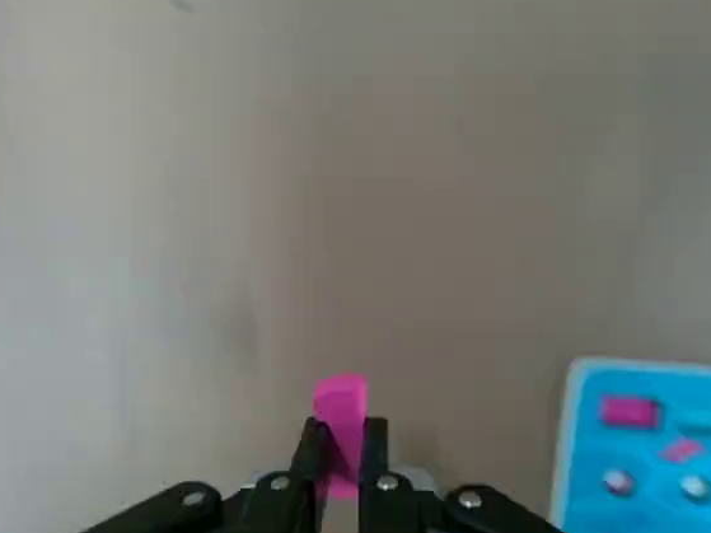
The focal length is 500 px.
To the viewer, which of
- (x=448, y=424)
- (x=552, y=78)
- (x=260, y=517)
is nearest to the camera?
(x=260, y=517)

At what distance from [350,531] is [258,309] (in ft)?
0.375

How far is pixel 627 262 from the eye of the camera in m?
0.201

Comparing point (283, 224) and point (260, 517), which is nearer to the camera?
point (260, 517)

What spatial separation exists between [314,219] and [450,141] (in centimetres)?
6.5

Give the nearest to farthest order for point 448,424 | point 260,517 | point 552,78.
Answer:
point 260,517, point 552,78, point 448,424

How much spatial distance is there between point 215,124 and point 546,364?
0.571ft

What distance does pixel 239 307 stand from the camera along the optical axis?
219 mm

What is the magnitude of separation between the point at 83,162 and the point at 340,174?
11.2 cm

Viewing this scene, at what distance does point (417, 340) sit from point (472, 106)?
0.327 feet

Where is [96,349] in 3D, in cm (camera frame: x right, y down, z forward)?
(-11.9, 3.8, 22.8)

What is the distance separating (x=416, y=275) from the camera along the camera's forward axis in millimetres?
210

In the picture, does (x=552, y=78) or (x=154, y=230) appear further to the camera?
(x=154, y=230)

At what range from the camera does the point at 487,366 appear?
0.696 ft

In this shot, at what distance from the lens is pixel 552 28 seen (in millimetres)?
193

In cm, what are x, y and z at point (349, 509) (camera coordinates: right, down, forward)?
(-0.3, 11.4, 22.7)

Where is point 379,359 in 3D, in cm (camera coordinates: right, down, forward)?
(1.1, 4.1, 21.6)

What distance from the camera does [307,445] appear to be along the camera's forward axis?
5.07 inches

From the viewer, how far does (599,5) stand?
0.623ft

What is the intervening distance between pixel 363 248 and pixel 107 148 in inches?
4.64

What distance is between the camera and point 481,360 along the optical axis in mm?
212

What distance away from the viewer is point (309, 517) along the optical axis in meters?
0.116
